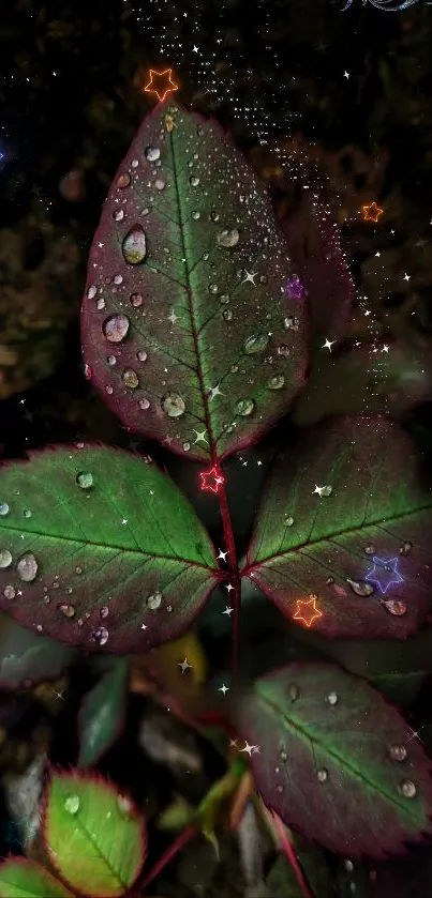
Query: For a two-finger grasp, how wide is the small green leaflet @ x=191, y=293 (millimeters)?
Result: 28 mm.
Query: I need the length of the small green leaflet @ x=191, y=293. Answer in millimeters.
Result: 49 mm.
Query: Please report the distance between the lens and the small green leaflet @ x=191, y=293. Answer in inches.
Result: 5.3 in.
